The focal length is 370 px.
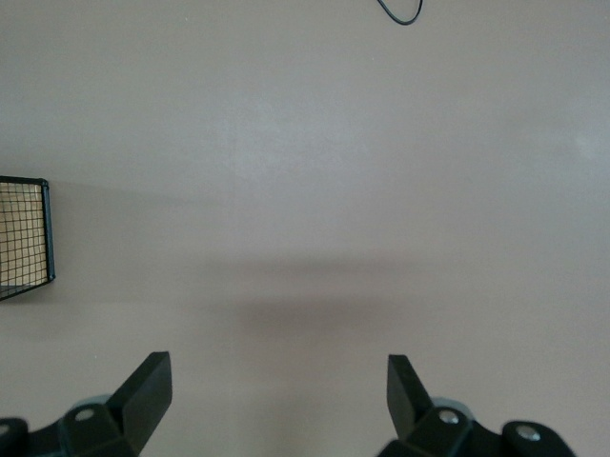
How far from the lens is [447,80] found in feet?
1.864

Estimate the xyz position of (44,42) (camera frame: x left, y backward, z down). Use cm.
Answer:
(38.6, -53.7, -27.6)

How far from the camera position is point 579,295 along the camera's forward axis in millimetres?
614

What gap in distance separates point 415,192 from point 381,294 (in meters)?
0.172

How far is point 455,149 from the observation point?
57.9cm

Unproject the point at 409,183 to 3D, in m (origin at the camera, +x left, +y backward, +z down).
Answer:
(-0.161, -0.582, -0.074)

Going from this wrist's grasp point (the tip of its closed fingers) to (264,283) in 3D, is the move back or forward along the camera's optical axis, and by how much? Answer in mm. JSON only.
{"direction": "forward", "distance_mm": 423}

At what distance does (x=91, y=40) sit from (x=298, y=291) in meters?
0.489

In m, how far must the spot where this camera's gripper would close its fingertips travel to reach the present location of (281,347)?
0.456

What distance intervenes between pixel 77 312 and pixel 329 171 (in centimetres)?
45.6

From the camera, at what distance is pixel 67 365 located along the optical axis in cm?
58.7

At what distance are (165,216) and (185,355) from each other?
0.226 meters

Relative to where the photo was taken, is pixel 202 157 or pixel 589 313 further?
pixel 589 313

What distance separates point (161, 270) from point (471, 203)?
0.504 m

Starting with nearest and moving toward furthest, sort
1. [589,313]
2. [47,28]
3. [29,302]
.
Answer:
[47,28], [29,302], [589,313]

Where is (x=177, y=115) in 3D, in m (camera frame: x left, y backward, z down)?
(0.196, -0.556, -0.173)

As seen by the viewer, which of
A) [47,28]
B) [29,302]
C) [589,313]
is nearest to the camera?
[47,28]

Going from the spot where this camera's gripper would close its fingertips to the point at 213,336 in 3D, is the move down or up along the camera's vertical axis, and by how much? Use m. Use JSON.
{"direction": "down", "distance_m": 0.112}

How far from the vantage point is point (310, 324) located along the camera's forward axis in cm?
59.7

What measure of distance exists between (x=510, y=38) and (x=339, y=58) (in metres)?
0.268

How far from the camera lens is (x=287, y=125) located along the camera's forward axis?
0.564 m

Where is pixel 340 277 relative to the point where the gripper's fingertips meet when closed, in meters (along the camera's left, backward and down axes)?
(-0.064, -0.428, 0.016)

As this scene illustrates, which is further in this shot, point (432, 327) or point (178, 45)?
point (432, 327)

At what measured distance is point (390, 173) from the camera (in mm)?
579

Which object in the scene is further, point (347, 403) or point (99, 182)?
point (347, 403)

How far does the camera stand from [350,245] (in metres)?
0.587

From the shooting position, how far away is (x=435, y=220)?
0.590m
